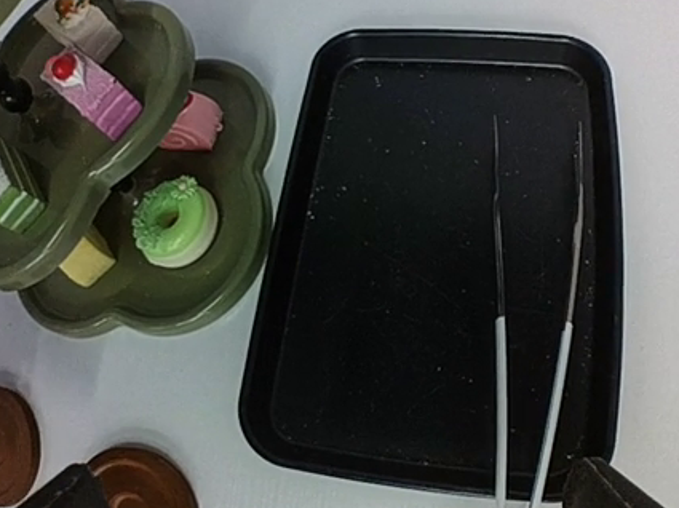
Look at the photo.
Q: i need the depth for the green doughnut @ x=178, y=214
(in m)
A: 0.42 meters
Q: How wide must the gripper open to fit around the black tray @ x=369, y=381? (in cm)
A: 24 centimeters
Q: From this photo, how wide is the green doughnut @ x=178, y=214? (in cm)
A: 7 centimeters
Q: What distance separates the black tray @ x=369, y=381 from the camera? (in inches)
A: 14 inches
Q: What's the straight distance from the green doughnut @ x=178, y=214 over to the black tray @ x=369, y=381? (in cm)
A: 19 centimeters
